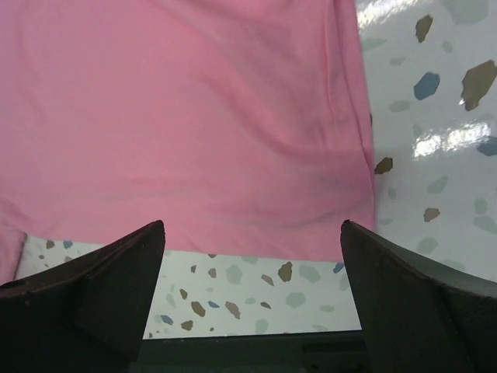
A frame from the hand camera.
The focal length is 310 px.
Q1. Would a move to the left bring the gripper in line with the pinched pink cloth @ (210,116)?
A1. yes

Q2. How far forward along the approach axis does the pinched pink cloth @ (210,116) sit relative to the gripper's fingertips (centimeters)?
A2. Around 10.9 cm to go.

